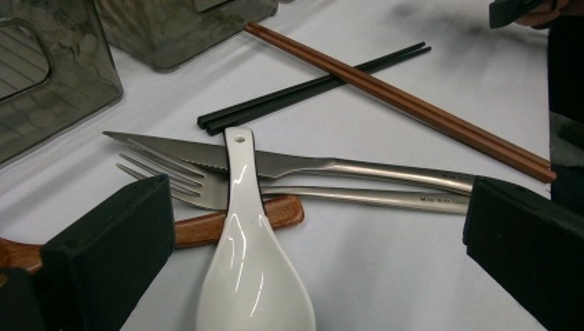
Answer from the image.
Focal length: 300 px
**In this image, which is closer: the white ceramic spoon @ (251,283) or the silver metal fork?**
The white ceramic spoon sits closer.

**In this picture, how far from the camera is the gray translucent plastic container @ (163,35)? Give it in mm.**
I'd say 196 millimeters.

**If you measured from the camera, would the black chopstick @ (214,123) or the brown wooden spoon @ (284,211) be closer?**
The brown wooden spoon is the nearer one.

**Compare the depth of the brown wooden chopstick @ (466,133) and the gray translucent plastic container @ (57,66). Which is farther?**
Probably the brown wooden chopstick.

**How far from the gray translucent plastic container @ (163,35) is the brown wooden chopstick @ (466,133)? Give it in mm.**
Best guess: 217 millimeters.

